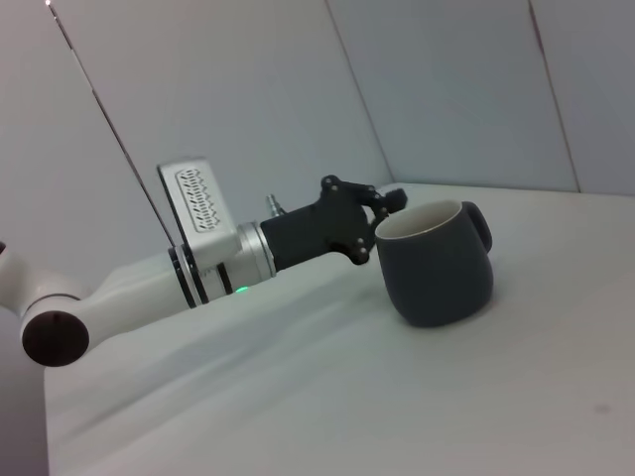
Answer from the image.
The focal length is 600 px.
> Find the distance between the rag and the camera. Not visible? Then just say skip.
skip
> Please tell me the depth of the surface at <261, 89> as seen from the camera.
The camera is separated from the surface at <261, 89> by 89.8 cm.
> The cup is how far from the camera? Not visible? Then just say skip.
Relative to the camera, the cup sits at a depth of 49.2 cm.
